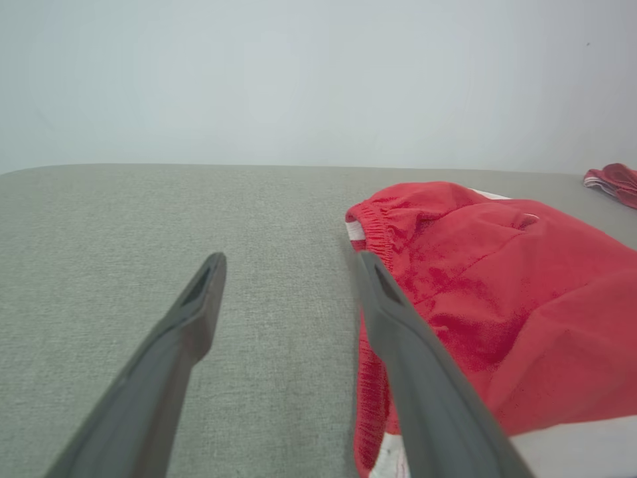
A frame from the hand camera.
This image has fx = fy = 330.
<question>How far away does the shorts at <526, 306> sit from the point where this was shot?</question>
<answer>Approx. 221 mm.</answer>
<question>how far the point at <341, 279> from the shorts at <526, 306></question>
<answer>Approx. 125 mm.</answer>
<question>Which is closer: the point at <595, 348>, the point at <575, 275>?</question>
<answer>The point at <595, 348>.</answer>
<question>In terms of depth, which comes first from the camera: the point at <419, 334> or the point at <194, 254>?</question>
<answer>The point at <419, 334>.</answer>
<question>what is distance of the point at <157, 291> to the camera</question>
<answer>Approx. 222 mm.</answer>
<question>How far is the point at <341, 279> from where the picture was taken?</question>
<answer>Approx. 256 mm.</answer>
